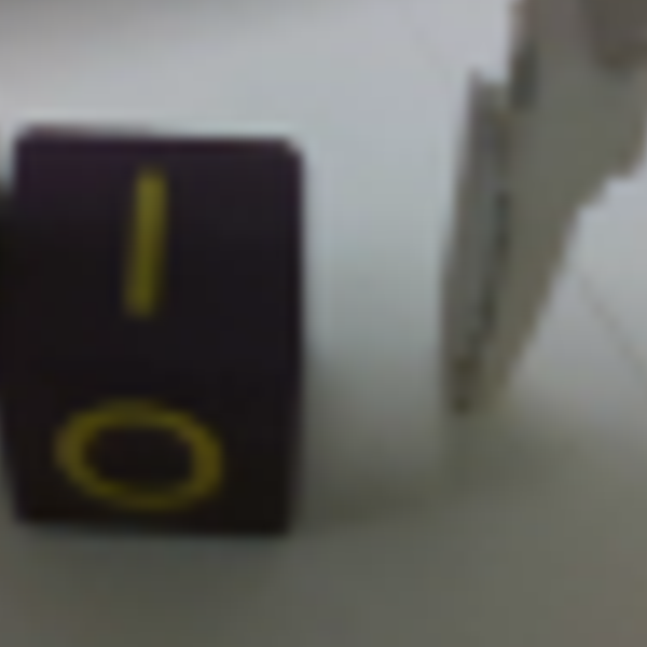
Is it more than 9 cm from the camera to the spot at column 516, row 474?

Yes.

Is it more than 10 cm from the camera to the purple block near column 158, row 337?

Yes.

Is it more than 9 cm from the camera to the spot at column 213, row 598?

Yes.

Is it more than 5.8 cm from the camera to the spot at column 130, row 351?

Yes.

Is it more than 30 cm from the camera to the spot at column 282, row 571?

No.

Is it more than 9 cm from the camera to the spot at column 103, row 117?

Yes.

